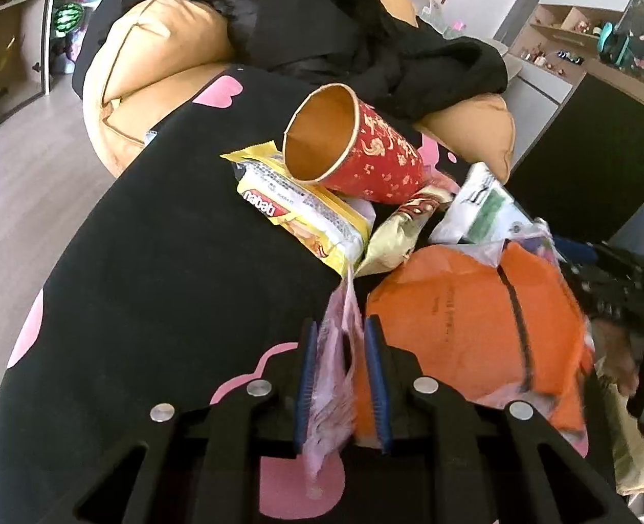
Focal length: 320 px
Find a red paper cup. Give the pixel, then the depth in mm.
(x=357, y=151), 164 millimeters
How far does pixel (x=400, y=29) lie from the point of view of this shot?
501 millimeters.
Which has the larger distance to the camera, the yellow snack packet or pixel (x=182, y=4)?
Pixel (x=182, y=4).
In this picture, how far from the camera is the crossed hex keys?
Can't see any crossed hex keys.
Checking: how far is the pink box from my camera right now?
Pink box not found.
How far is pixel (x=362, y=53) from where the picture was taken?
485 millimeters.
